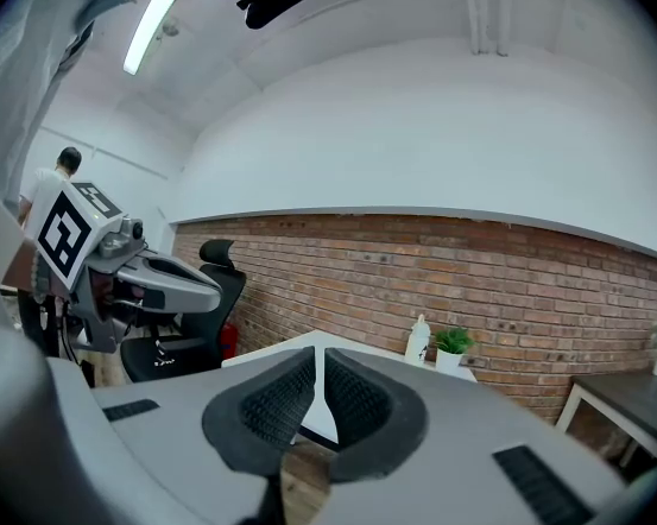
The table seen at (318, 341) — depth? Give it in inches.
Estimated at 32.9 inches.
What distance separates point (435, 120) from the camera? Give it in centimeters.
Around 70.9 centimeters.
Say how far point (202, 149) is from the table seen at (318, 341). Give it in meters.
Estimated: 3.133 meters.
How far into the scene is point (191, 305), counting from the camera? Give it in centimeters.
Maybe 14.4 centimeters.
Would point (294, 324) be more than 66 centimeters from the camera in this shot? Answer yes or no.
Yes.
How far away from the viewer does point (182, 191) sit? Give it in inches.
85.5 inches.
